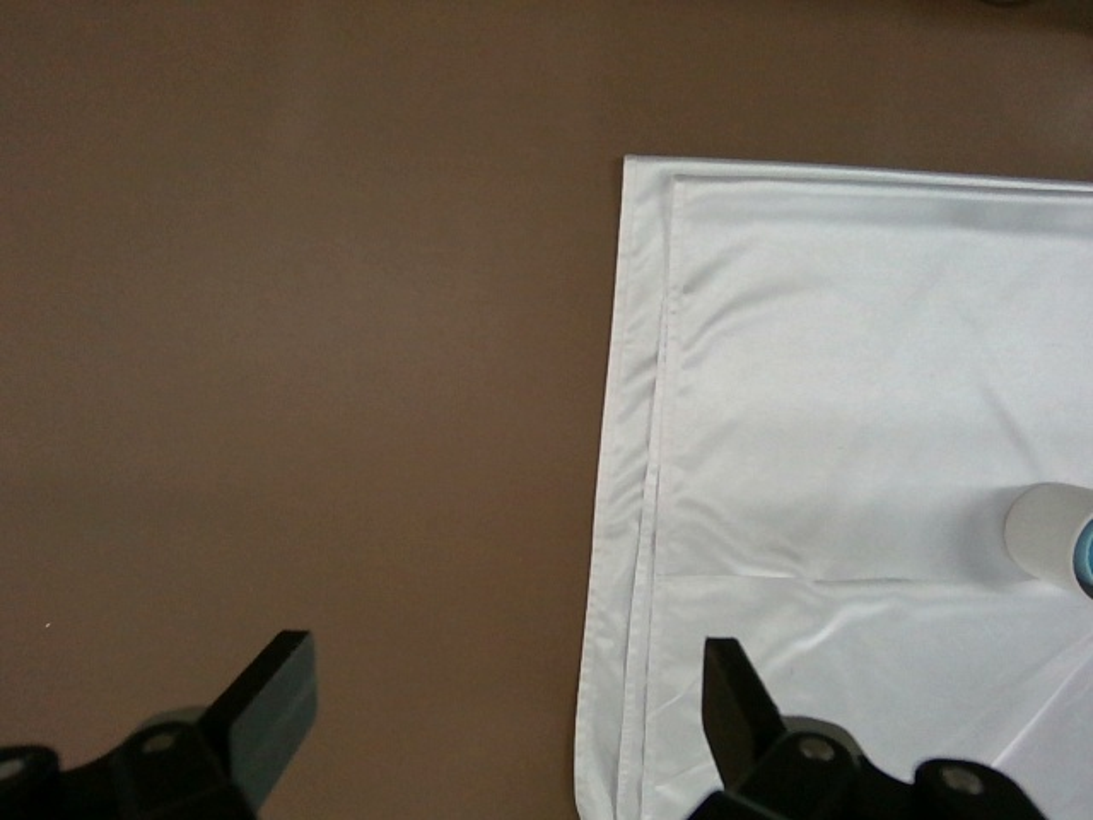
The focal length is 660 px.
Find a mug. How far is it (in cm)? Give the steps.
Pixel: (1042, 525)
Endpoints: (1047, 484), (1047, 581)
Apparent size = 581 - 484 = 97 px
True size: about 8.5 cm
Distance = focal length * true size / apparent size = 660 * 8.5 / 97 = 57.8 cm
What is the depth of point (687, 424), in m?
0.595
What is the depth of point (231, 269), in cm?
59.7
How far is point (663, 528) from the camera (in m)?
0.604
